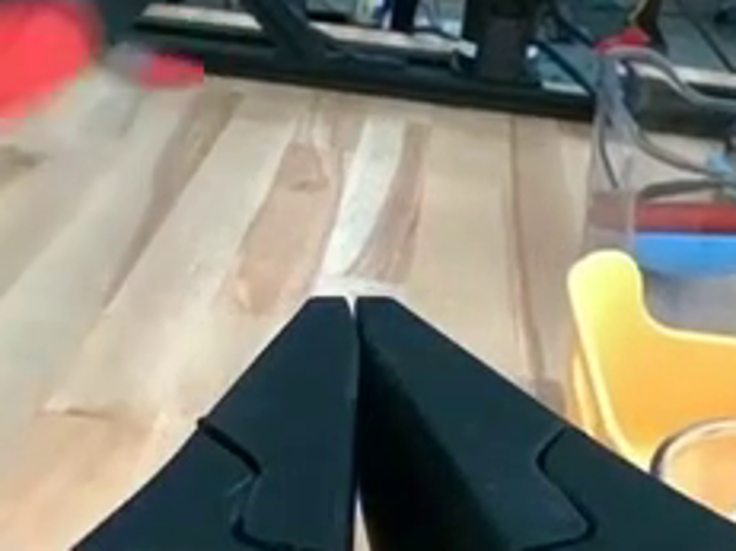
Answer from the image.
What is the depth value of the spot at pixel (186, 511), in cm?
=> Estimated at 6.4 cm.
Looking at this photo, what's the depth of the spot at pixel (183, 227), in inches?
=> Depth: 21.3 in.
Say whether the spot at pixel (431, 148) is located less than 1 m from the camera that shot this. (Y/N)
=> Y.
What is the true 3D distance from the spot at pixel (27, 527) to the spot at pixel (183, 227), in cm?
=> Roughly 23.3 cm in a straight line.
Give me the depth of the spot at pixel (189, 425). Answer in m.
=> Its depth is about 0.394 m.
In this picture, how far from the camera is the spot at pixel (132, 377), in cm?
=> Roughly 41.7 cm from the viewpoint.
